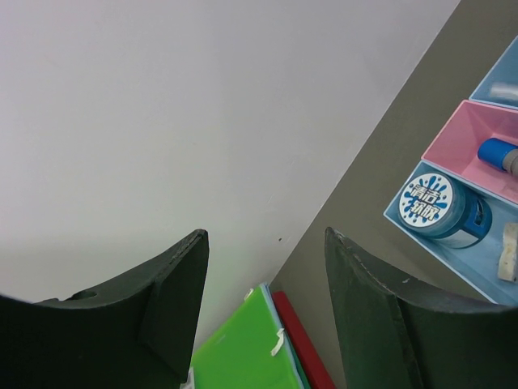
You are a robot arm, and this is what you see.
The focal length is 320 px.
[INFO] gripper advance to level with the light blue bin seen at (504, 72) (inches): 8.9
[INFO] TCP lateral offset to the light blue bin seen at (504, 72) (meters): right by 0.246
